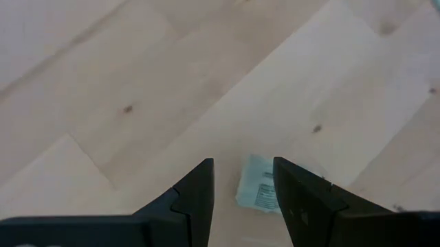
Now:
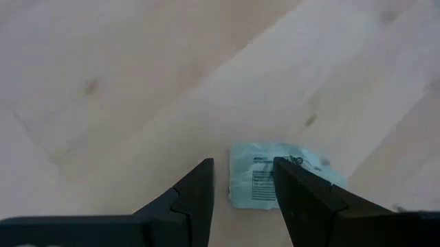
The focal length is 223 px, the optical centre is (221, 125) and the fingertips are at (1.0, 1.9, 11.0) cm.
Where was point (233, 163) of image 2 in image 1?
[244, 173]
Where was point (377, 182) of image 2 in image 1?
[379, 187]
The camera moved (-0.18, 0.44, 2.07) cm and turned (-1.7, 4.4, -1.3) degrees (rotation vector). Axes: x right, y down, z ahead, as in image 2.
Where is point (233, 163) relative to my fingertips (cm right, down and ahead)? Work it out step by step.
Same point in image 1: (244, 173)
Lens distortion: small
Corrected for the turn = (244, 173) rotated by (1.7, -4.4, 1.3) degrees = (226, 166)
Parallax in x = 226 − 233 = -7 px, too small to triangulate
Depth by eye ≈ 11.4 cm
Right of the camera = (x − centre x) × depth ÷ focal length = (233 − 221) × 11.4 ÷ 223 = 0.6 cm
Down from the camera = (y − centre y) × depth ÷ focal length = (163 − 125) × 11.4 ÷ 223 = 1.9 cm
Offset = (right, down, depth) − fingertips = (0.6, 1.9, 11.4) − (1.0, 1.9, 11.0) = (-0.4, 0.0, 0.4) cm
Between the fingers? yes
